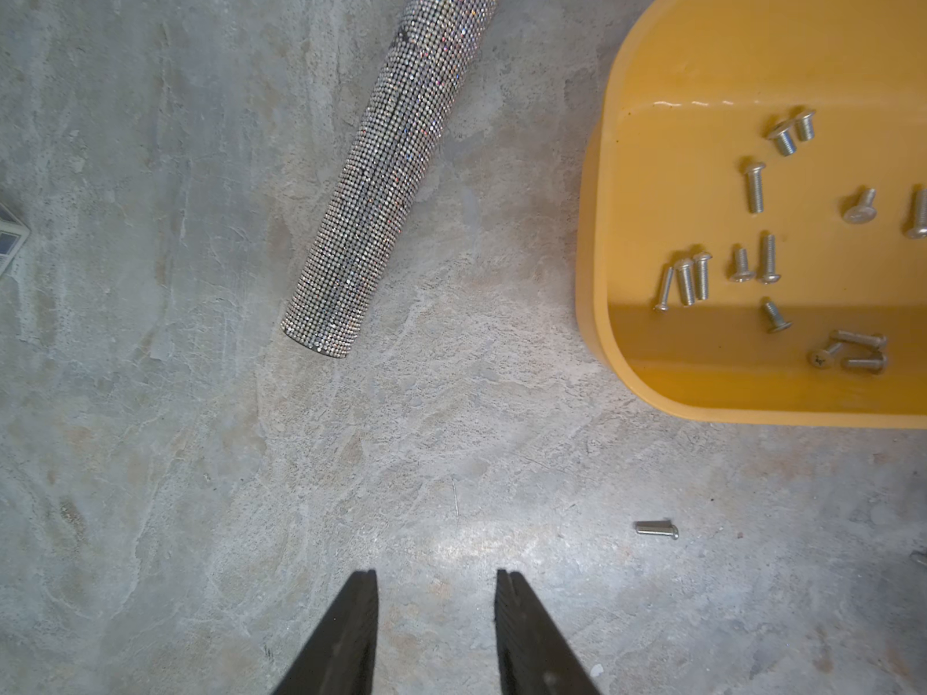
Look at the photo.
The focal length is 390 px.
jaw tips to the glittery tube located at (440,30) forward along the tool axis: 156mm
measured depth of the small silver screw located at (745,273): 208mm
in-plane offset from the tool axis to the small silver screw located at (745,273): Right: 163mm; up: 33mm
lateral and vertical fingertip move to the glittery tube: Left: 0mm; up: 133mm
